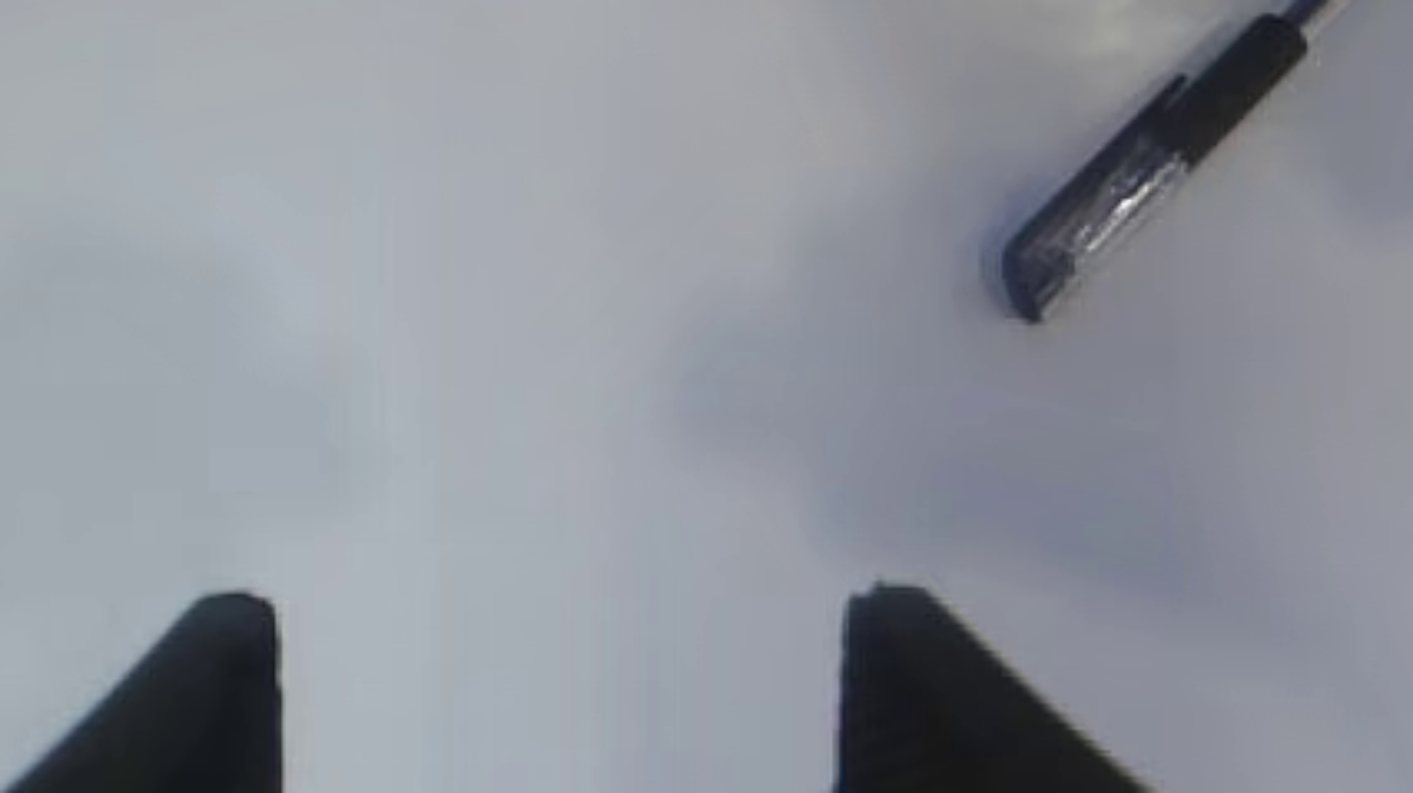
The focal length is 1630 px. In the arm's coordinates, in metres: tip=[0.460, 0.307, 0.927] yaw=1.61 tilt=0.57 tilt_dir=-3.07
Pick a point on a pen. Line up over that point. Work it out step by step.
Pen: at (1278, 71)
Spot straight below the gripper: (564, 649)
Error right in the image ≈ 0.123 m
Error up in the image ≈ 0.098 m
Image right, in the arm's axes = (cos(yaw), sin(yaw)) = (cos(1.61), sin(1.61)) = (-0.039, 0.999)
Image up, in the arm's axes = (-sin(yaw), cos(yaw)) = (-0.999, -0.039)
Move = error right · image right + error up · image up = 0.123 · (-0.039, 0.999) + 0.098 · (-0.999, -0.039) = (-0.103, 0.119) m
Goal = tip + move = (0.460, 0.307) + (-0.103, 0.119) = (0.357, 0.426) m
Length of the move = √((-0.103)² + 0.119²) = 0.157 m
Lined up before the move (within 0.02 m)? 0.157 ≥ 0.02, so no
